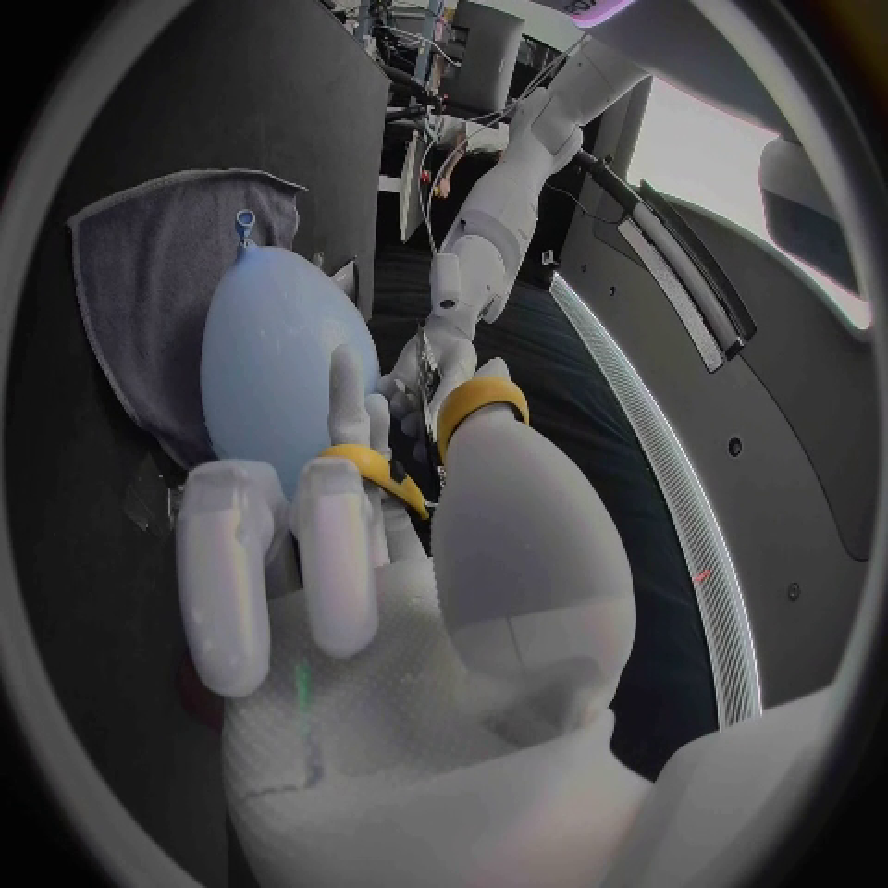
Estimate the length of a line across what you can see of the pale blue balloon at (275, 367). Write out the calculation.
Real size ≈ 13.6 cm
Edge pixels: (218, 454), (332, 283)
Size in pixels = √((332 − 218)² + (454 − 283)²) = 206 px
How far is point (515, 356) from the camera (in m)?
1.533
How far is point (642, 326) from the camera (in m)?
1.343
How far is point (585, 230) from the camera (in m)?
1.948
